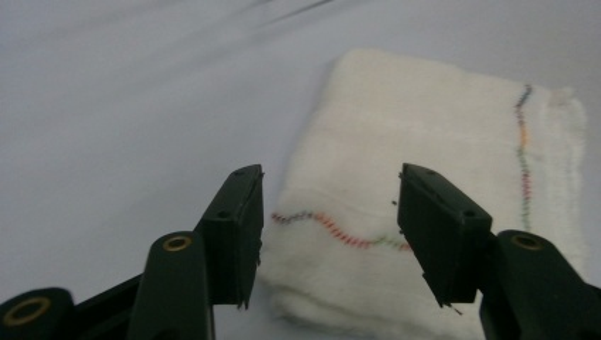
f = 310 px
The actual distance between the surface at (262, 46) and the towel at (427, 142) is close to 4.6 inches.
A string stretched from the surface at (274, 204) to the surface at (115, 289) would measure 3.5 inches.
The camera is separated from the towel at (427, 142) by 6.7 inches.
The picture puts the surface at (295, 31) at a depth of 8.0 inches.
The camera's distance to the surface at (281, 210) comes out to 5.7 inches.
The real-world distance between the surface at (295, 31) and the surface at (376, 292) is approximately 6.5 inches.
